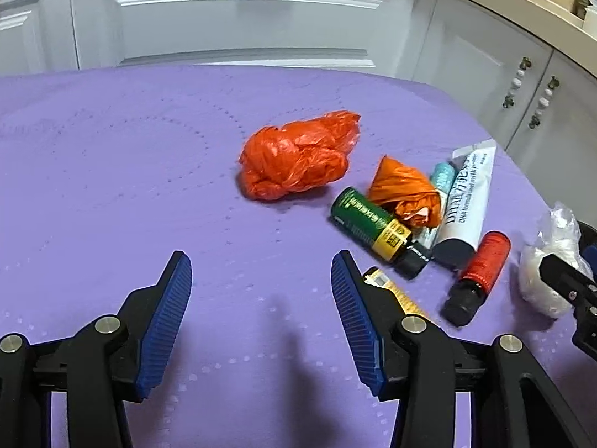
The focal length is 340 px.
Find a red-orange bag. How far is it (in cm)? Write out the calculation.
Location: (302, 156)
Endpoints: (295, 122), (309, 189)
Apparent span = √((309 - 295)² + (189 - 122)²) = 68 px
True span ≈ 4.5 cm
Depth = focal length × true span / apparent span = 340 × 4.5 / 68 = 22.5 cm
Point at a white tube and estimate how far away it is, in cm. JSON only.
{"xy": [459, 236], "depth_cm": 18.0}
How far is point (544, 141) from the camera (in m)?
0.503
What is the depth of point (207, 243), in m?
0.197
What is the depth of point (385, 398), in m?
0.064
